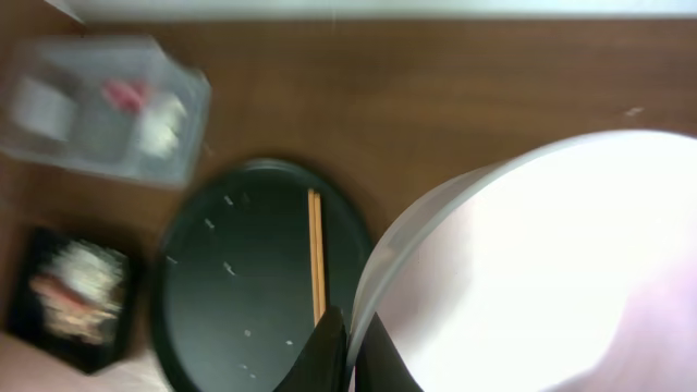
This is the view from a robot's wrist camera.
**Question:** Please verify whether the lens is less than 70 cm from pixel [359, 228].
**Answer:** Yes

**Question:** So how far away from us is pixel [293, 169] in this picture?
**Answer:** 49.1 cm

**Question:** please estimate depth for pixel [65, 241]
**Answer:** 63.2 cm

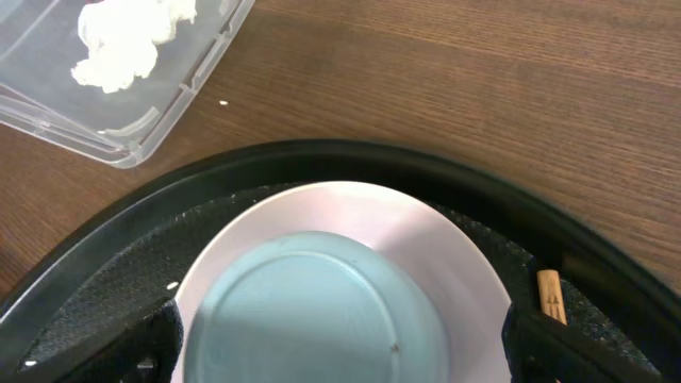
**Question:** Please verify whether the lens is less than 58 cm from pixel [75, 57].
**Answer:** Yes

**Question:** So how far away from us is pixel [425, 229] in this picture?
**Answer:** 12.0 cm

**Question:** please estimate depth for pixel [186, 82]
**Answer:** 24.6 cm

